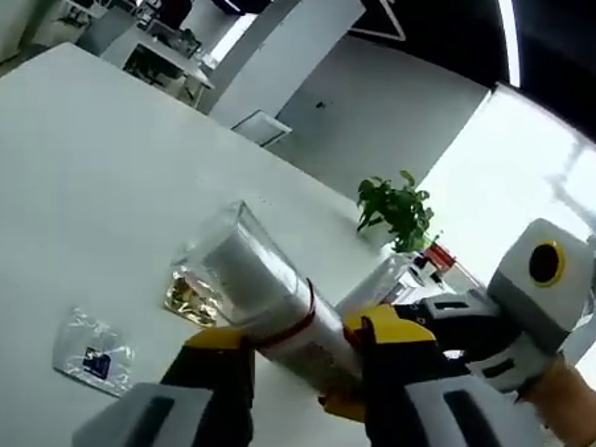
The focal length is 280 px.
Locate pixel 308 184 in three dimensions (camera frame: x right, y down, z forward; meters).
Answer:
(0.050, -0.185, 1.322)

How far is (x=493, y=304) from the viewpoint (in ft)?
0.478

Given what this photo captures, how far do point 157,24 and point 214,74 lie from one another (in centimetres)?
110.7

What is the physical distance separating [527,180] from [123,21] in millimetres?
3454

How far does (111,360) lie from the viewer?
0.168 m

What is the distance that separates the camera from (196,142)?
2.322 feet

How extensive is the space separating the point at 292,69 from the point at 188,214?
2.856 meters

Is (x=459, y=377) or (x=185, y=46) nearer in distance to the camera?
(x=459, y=377)

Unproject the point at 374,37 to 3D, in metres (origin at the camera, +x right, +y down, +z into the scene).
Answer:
(1.069, -2.563, 3.160)

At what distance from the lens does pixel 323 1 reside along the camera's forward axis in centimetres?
227.4

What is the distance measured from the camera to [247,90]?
266.2 centimetres

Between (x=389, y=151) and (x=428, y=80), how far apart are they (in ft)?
3.278

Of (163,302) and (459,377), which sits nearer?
(459,377)

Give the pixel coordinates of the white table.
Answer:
(37,192)

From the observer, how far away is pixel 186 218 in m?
0.411

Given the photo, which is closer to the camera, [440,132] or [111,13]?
[111,13]

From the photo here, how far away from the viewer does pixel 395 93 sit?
2.811 metres

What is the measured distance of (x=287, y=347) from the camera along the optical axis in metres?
0.088
